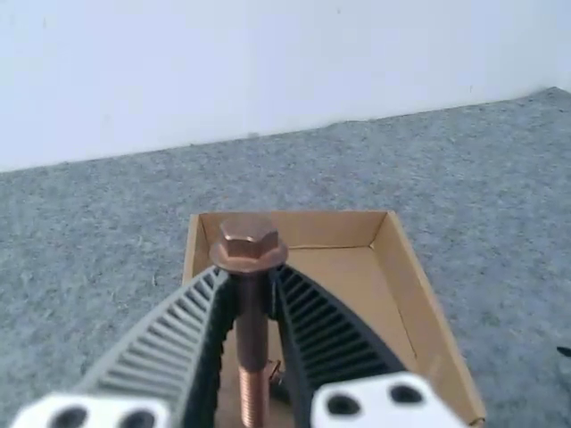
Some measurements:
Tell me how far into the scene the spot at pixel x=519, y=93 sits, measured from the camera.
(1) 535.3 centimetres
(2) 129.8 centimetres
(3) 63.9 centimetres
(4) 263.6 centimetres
3

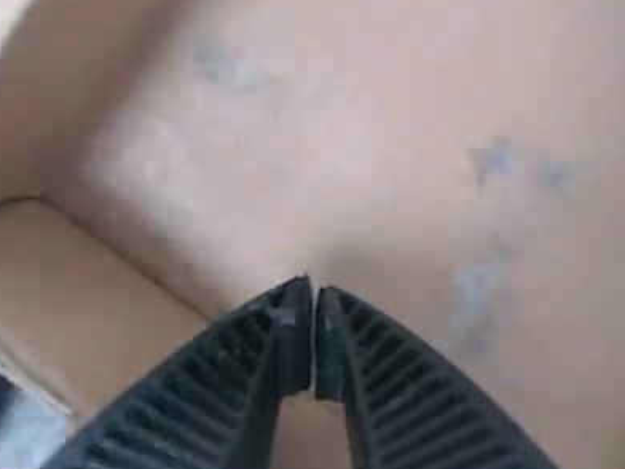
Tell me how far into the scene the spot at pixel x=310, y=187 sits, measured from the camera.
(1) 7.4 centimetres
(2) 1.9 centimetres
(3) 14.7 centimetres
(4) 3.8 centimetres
3

